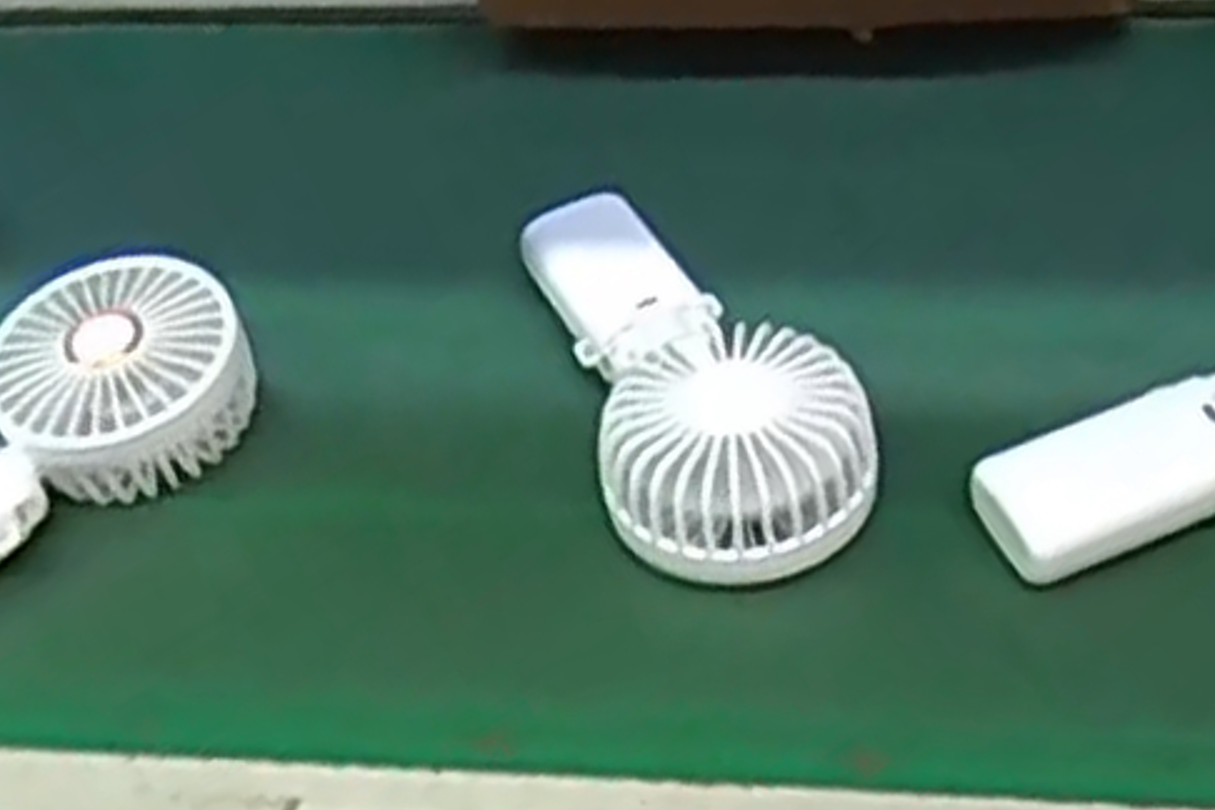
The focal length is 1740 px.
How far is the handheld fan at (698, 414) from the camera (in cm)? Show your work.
Edge pixels: (616, 192), (748, 588)
Real size: about 14.3 cm
Apparent size = sqrt((748 - 616)^2 + (588 - 192)^2) = 417 px
Distance = focal length * real size / apparent size = 1740 * 14.3 / 417 = 59.7 cm
